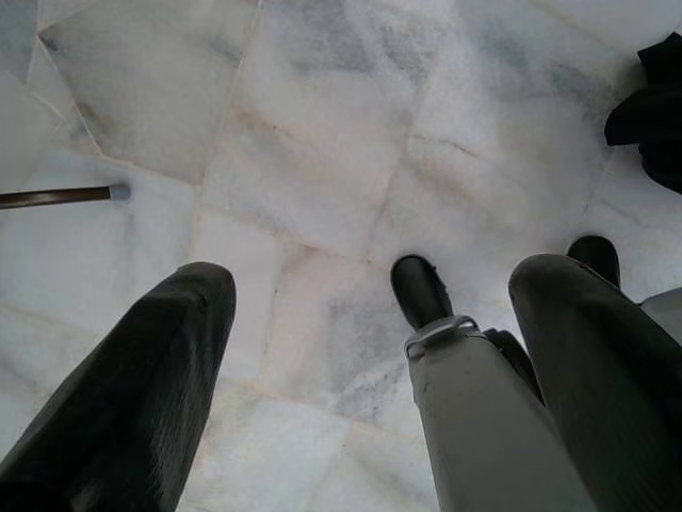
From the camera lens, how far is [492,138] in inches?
24.18

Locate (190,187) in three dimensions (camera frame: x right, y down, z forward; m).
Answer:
(-0.233, -0.104, 0.655)

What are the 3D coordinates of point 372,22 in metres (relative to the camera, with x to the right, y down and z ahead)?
(0.040, -0.328, 0.608)

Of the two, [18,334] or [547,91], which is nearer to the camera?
[547,91]

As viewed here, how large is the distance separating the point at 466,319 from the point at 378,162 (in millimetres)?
351

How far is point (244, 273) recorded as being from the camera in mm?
664

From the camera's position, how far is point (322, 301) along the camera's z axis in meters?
0.66

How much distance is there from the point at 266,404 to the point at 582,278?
0.67 metres

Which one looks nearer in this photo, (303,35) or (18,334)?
(303,35)

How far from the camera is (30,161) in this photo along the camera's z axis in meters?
0.67

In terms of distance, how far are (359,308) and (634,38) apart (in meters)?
0.53

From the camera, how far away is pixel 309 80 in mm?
624

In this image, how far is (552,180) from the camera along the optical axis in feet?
2.02

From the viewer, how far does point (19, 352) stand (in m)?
0.71

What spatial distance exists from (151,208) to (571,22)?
0.66m

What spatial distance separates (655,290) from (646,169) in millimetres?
179

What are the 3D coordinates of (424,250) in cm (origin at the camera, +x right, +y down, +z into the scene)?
(11.8, -0.9, 63.8)

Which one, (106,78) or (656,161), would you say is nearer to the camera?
(656,161)

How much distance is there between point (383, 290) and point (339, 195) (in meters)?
0.15

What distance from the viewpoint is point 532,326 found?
0.317ft

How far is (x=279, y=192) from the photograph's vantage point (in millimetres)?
645
